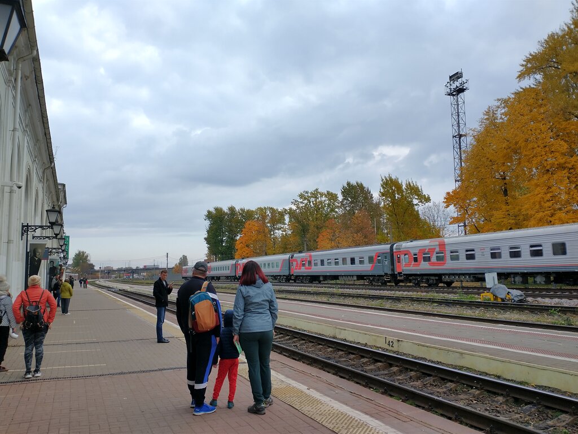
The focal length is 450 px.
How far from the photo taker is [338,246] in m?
52.2

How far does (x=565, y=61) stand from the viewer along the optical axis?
76.2 ft

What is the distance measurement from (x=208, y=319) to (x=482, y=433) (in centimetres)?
322

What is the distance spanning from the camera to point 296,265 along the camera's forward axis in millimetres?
41156

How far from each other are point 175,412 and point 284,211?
219 feet

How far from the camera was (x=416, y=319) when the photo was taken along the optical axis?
14.2m

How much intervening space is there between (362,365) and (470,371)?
1.89m

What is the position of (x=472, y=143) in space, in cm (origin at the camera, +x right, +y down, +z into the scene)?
(1267, -504, 3077)

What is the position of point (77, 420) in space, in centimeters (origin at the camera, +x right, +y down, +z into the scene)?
(-232, 224, 490)

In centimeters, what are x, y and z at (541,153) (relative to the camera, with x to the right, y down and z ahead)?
(1354, -341, 2397)

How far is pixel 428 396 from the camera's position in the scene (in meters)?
5.82

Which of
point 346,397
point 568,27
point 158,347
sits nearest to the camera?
point 346,397

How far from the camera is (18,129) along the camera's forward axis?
13117 mm

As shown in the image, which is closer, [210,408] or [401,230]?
[210,408]

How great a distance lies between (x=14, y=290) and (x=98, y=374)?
8261 millimetres

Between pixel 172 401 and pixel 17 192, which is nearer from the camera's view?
pixel 172 401

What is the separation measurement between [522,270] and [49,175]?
84.9 feet

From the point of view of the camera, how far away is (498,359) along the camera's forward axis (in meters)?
7.07

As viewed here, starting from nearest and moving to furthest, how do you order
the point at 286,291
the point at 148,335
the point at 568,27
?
the point at 148,335 → the point at 568,27 → the point at 286,291

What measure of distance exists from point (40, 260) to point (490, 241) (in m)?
20.6

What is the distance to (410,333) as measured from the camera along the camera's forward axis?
1152 centimetres

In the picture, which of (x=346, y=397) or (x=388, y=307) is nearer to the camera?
(x=346, y=397)

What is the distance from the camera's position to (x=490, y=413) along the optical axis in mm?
5625
